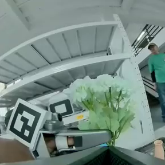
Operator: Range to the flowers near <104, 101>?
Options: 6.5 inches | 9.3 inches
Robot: 6.5 inches
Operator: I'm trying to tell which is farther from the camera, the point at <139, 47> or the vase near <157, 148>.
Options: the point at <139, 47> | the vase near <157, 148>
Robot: the point at <139, 47>
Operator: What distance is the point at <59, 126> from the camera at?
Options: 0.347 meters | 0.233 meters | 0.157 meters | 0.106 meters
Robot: 0.157 meters
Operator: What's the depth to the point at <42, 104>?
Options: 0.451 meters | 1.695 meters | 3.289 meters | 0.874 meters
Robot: 0.874 meters
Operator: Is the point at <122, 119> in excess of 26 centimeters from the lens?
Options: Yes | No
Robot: No
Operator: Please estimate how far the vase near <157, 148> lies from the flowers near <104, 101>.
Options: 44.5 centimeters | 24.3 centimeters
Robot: 44.5 centimeters
